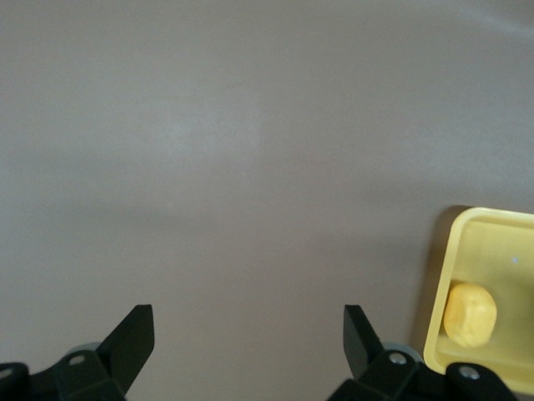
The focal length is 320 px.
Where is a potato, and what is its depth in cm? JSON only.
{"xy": [469, 314], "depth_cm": 44.9}
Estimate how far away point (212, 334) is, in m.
0.556
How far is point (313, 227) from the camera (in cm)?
50.5
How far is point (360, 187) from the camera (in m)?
0.486
